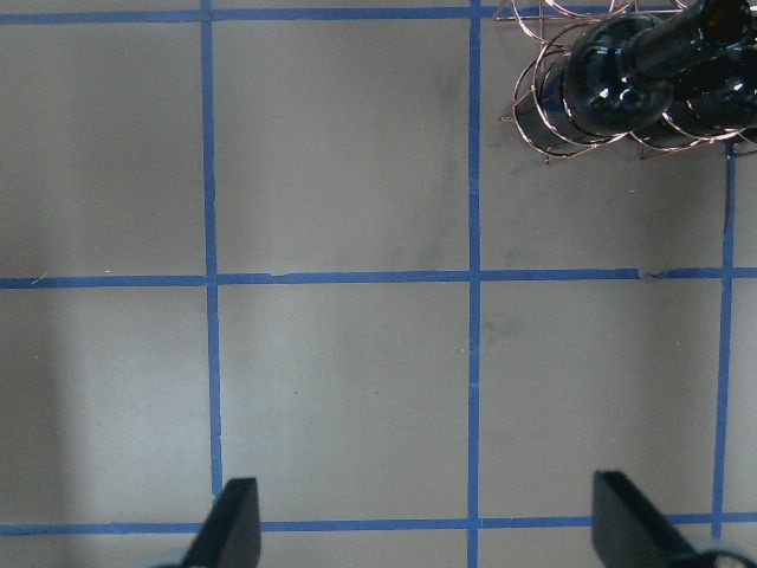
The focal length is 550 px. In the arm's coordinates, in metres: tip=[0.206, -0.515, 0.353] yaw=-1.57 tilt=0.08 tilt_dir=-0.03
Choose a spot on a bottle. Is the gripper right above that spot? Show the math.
Bottle: pixel (615, 84)
Spot straight below the gripper: (394, 340)
Offset right in the picture ≈ 0.131 m
Offset up in the picture ≈ 0.174 m
Picture right, in the arm's axes = (cos(yaw), sin(yaw)) = (cos(-1.57), sin(-1.57)) = (0.001, -1.000)
Picture up, in the arm's axes = (-sin(yaw), cos(yaw)) = (1.000, 0.001)
Move = offset right * picture right + offset up * picture up = 0.131 * (0.001, -1.000) + 0.174 * (1.000, 0.001) = (0.174, -0.131) m
New position = tip + move = (0.206, -0.515) + (0.174, -0.131) = (0.380, -0.646) m
Distance to move = sqrt(0.174^2 + (-0.131)^2) = 0.218 m
Lined up (within 0.02 m)? 0.218 >= 0.02, so no
